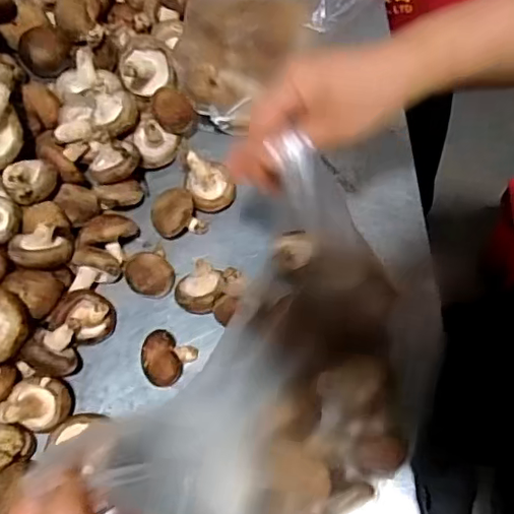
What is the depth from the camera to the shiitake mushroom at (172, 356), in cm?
46.6
